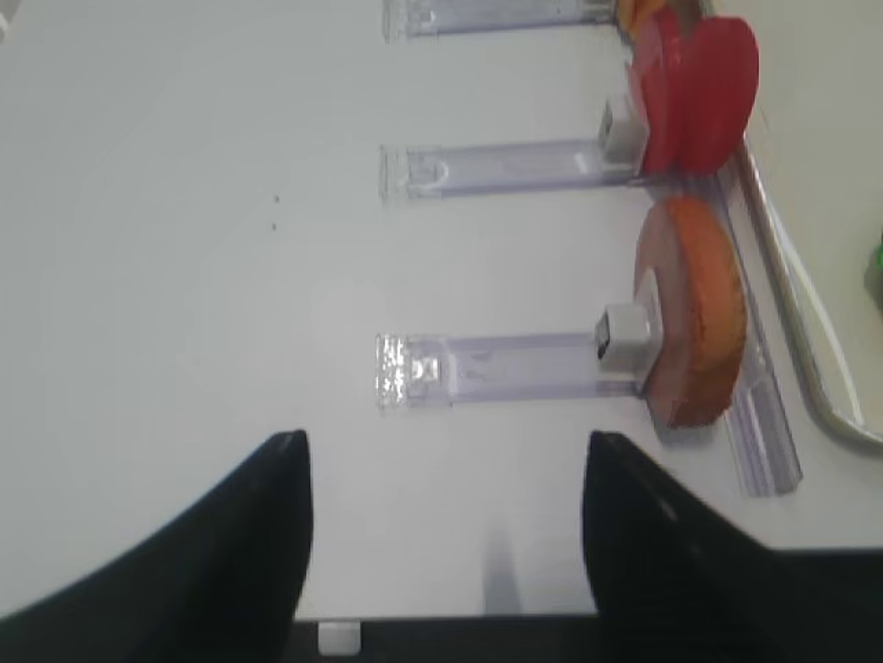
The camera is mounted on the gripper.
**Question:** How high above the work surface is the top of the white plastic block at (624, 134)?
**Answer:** about 44 mm

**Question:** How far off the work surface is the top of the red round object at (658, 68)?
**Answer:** about 81 mm

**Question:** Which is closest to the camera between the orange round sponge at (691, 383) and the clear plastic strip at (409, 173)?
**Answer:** the orange round sponge

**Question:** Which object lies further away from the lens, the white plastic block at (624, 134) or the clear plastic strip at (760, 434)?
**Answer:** the white plastic block

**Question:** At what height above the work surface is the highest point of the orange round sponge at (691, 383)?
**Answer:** about 98 mm

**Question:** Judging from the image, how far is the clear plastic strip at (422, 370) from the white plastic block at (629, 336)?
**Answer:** about 103 mm

